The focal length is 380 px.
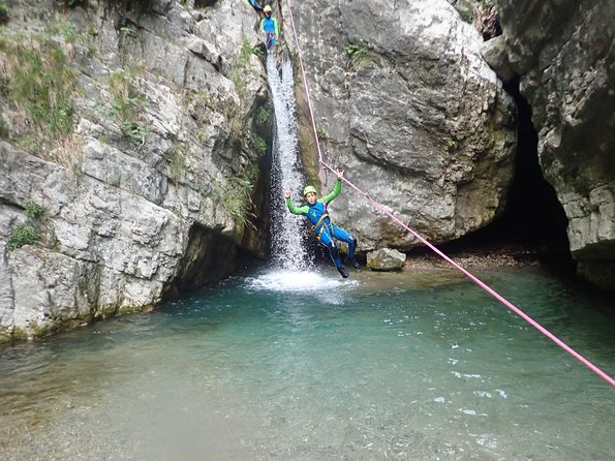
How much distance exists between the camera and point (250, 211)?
10386 millimetres

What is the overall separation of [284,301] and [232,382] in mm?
3551

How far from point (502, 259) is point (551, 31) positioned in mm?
6321

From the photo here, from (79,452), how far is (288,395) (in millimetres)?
2068

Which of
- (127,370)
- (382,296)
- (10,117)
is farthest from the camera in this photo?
(382,296)

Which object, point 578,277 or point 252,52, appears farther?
point 252,52

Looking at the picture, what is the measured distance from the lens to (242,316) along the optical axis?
7137 millimetres

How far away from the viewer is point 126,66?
26.6ft

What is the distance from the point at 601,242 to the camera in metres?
6.20

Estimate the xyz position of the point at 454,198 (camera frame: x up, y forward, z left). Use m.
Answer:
(0.84, 10.14, -3.93)

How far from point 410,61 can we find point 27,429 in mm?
9840

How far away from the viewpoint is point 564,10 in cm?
581

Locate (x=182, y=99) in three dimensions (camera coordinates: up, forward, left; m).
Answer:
(2.98, 8.61, 2.85)

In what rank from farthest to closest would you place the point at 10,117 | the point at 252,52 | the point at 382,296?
the point at 252,52
the point at 382,296
the point at 10,117

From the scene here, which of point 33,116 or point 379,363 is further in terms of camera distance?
point 33,116

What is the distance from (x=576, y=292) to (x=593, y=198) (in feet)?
8.14

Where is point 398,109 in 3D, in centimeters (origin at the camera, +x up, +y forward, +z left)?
(312, 973, -233)

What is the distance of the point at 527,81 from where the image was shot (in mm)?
7368

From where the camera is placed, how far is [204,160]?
8603mm

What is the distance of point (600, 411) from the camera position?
12.7 ft

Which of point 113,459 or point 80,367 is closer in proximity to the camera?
point 113,459

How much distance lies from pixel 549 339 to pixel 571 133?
11.1ft

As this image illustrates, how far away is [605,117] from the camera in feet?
18.0
